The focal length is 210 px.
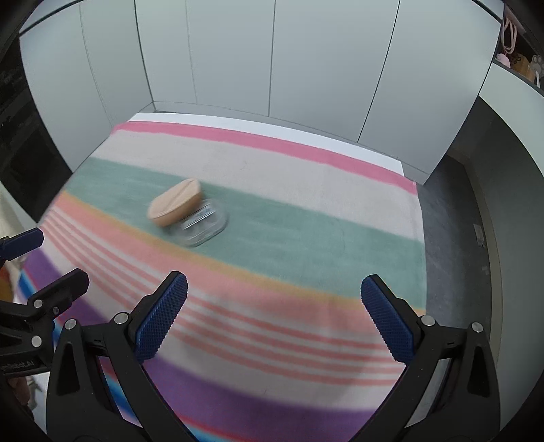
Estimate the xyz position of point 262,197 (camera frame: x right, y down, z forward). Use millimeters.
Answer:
(-11, -19, 236)

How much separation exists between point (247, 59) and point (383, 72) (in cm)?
60.3

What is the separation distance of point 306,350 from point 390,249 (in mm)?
141

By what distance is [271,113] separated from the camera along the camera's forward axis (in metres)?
0.984

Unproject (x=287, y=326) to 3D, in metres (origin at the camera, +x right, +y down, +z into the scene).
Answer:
(0.013, 0.096, 0.161)

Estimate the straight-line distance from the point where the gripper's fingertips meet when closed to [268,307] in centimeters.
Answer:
6.1

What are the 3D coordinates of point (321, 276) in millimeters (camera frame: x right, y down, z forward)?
(45, 58, 188)

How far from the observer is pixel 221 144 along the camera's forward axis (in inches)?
11.31

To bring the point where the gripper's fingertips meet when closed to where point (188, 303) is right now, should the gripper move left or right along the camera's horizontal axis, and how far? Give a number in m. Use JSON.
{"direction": "left", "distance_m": 0.077}

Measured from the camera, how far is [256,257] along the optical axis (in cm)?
19.6

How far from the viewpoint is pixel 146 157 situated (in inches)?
10.62

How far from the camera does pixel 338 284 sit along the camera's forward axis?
18.4 centimetres

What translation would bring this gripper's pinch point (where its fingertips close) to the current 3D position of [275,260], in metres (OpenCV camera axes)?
(0.001, 0.007, 0.066)

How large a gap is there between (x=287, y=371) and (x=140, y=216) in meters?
0.224

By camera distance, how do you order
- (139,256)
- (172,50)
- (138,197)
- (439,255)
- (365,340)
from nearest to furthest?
(365,340) < (139,256) < (138,197) < (439,255) < (172,50)

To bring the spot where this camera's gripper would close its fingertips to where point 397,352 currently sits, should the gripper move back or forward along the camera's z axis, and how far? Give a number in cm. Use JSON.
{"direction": "back", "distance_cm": 6.9}

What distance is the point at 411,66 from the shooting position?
52.0 centimetres

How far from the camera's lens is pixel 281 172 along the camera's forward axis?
260mm

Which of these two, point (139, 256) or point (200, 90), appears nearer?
point (139, 256)

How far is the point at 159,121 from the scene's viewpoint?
0.328 metres

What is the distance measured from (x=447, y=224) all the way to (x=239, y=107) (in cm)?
125.6

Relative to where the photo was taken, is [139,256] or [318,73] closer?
[139,256]

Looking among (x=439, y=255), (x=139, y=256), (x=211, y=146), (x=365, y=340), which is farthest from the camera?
(x=439, y=255)

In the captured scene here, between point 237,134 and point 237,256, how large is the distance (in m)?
0.195

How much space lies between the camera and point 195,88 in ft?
3.260

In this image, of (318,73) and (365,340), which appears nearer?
(365,340)

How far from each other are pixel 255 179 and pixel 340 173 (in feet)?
0.370
